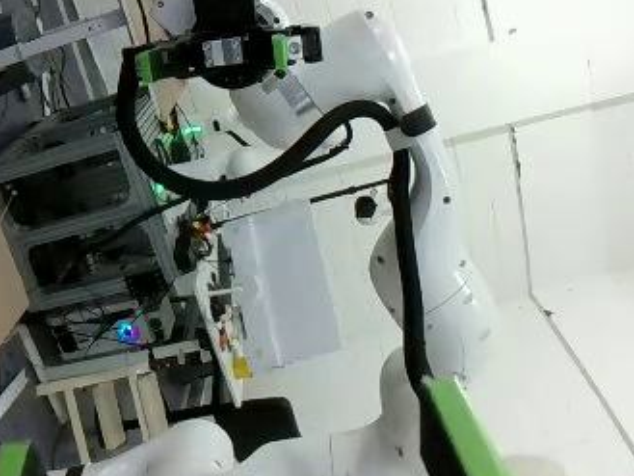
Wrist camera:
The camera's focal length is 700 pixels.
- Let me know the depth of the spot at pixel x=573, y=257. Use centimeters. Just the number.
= 473.1
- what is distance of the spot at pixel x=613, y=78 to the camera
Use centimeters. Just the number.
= 421.0
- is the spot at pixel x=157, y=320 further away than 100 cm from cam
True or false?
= true
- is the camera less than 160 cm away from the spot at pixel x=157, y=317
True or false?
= false
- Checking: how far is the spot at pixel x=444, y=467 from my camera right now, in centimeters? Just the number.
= 12.4
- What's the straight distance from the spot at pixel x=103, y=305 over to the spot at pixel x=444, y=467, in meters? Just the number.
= 2.678
